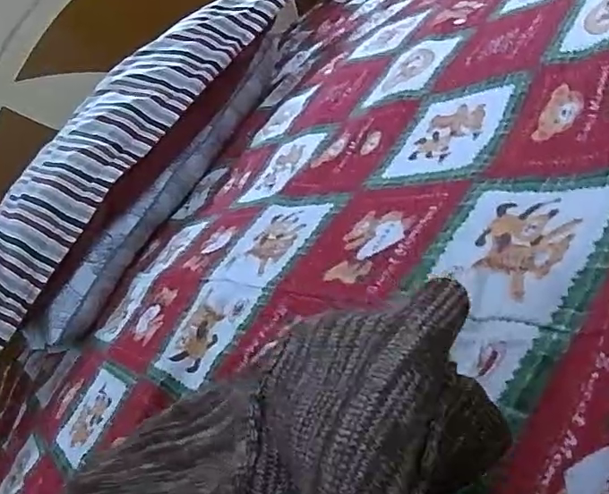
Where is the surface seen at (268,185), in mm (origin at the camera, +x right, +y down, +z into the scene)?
(-31, -53, 470)

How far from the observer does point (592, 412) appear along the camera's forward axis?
13.0 cm

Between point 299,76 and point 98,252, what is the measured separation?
319mm

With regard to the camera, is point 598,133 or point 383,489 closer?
point 383,489

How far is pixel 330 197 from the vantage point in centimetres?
35.6

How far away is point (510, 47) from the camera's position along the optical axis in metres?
0.328

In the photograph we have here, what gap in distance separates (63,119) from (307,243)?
0.744m

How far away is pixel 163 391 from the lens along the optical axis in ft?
1.037

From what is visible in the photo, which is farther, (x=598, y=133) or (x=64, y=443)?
(x=64, y=443)

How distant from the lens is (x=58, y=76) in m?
0.880

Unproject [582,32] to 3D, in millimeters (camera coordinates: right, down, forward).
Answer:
(157, -135, 279)

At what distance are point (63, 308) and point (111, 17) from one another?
0.648 m

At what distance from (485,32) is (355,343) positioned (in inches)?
13.84

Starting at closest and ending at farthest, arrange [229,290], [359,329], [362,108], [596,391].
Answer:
[359,329], [596,391], [229,290], [362,108]

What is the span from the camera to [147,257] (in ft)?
1.884

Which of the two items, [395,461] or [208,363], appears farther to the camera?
[208,363]

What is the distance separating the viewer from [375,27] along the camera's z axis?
61.9 centimetres

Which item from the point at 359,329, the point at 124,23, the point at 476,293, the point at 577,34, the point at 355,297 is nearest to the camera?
the point at 359,329

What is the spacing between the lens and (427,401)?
9.5 cm

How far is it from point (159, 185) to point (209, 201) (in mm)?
71

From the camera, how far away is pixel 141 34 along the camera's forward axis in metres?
0.952

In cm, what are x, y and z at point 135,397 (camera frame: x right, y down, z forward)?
(-11.3, 9.5, 34.1)

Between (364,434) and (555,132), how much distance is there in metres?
0.202
